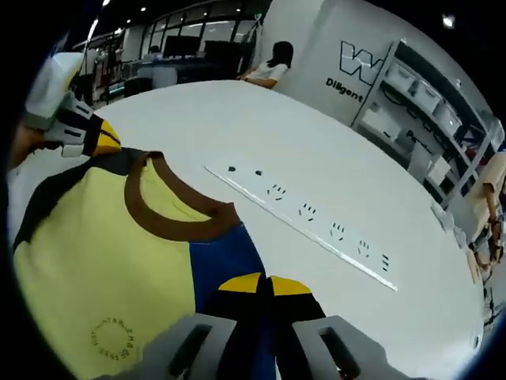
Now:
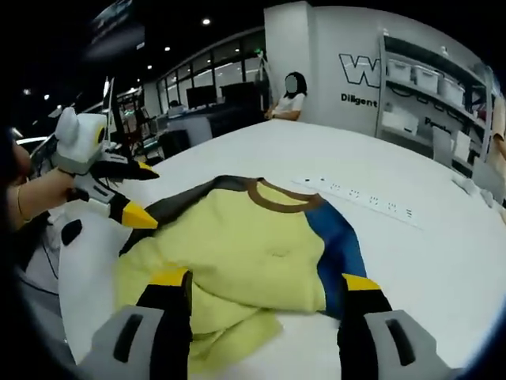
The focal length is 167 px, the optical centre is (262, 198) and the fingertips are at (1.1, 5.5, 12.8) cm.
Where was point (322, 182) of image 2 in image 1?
[257, 178]
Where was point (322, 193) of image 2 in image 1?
[243, 202]
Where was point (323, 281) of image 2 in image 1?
out of view
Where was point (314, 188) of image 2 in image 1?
[236, 189]
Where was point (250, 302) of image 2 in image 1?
out of view
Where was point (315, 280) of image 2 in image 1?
out of view
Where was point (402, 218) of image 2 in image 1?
[372, 269]
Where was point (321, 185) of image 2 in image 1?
[252, 184]
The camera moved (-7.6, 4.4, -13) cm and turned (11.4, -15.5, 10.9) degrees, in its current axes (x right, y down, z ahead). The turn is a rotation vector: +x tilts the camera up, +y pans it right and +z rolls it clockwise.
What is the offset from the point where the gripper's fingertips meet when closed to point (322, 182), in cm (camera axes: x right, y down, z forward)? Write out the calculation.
Match in image 1: (257, 178)
Lens distortion: small
With the camera's turn undone = (257, 178) rotated by (-11.4, 15.5, -10.9) degrees = (302, 208)
Shift in y = 208 − 182 = 26 px
Pixels from centre = 208 − 198 = 10 px
Depth = (focal length × move down − pixels from centre × move ahead) / shift = (167 × 4.4 − 10 × (-13)) / 26 = (734.8 − (-130)) / 26 = 864.8 / 26 = 33.3 cm
Right of the camera ≈ 12.7 cm
Down from the camera ≈ -3.3 cm
Offset = (right, down, depth) − fingertips = (12.7, -3.3, 33.3) − (1.1, 5.5, 12.8) = (11.6, -8.8, 20.5) cm
Is that point where the fingertips would close? no
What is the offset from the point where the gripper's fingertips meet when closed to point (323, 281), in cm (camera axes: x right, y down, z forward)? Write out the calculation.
Match in image 1: out of view, so can't triangulate
Depth ≈ 14.9 cm
Right of the camera ≈ 6.3 cm
Down from the camera ≈ 8.6 cm
Offset = (right, down, depth) − fingertips = (6.3, 8.6, 14.9) − (1.1, 5.5, 12.8) = (5.2, 3.1, 2.1) cm
Is that point where the fingertips would close? no
